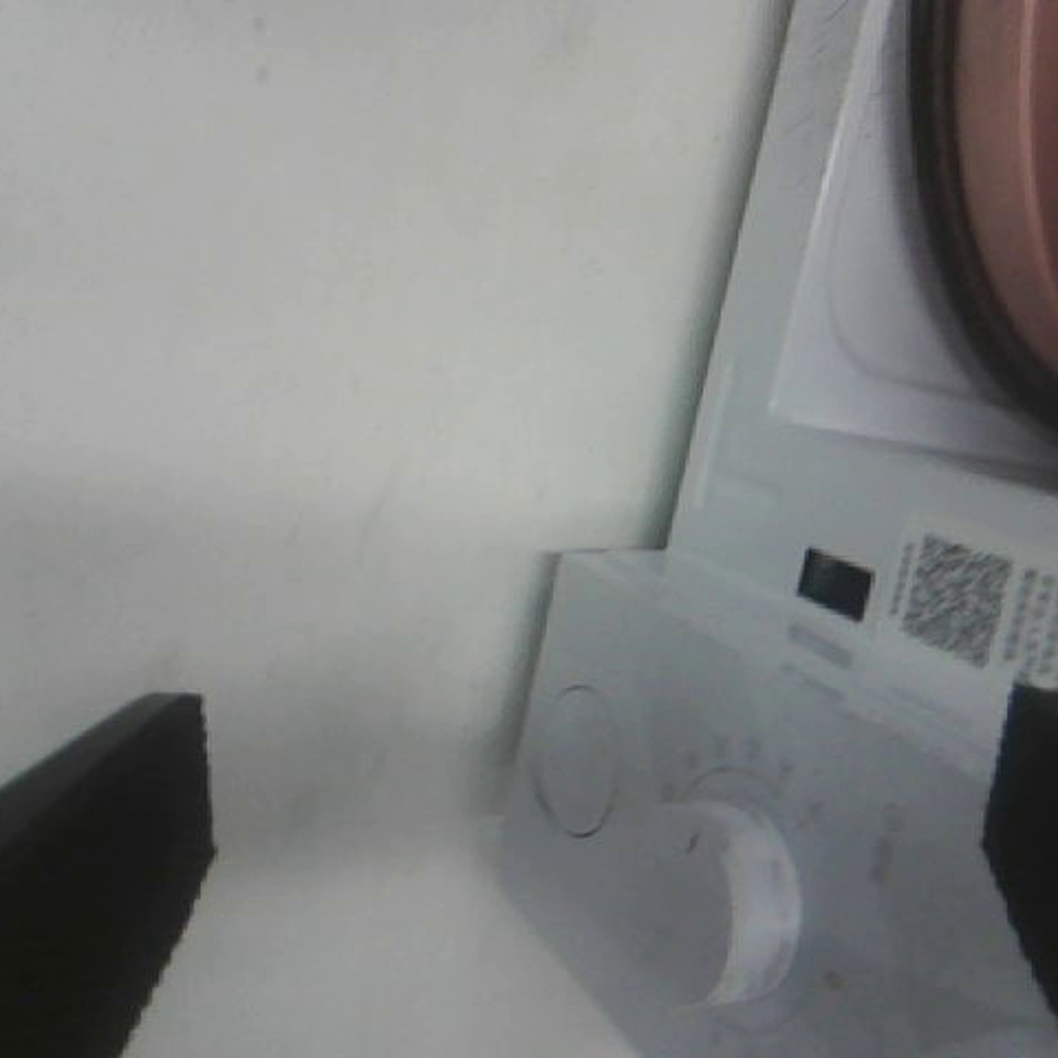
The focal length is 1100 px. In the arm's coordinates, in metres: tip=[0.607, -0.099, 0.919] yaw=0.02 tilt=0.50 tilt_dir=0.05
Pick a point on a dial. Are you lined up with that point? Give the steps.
Dial: at (746, 898)
Spot straight below the gripper: (244, 400)
Offset right in the picture ≈ 0.057 m
Offset up in the picture ≈ -0.071 m
Picture right, in the arm's axes = (cos(yaw), sin(yaw)) = (cos(0.02), sin(0.02)) = (1.000, 0.020)
Picture up, in the arm's axes = (-sin(yaw), cos(yaw)) = (-0.020, 1.000)
Move = offset right × picture right + offset up × picture up = 0.057 × (1.000, 0.020) + (-0.071) × (-0.020, 1.000) = (0.058, -0.070) m
Target = tip + move = (0.607, -0.099) + (0.058, -0.070) = (0.665, -0.169) m
Length of the move = √(0.058² + (-0.070)²) = 0.091 m
Lined up (within 0.02 m)? 0.091 ≥ 0.02, so no
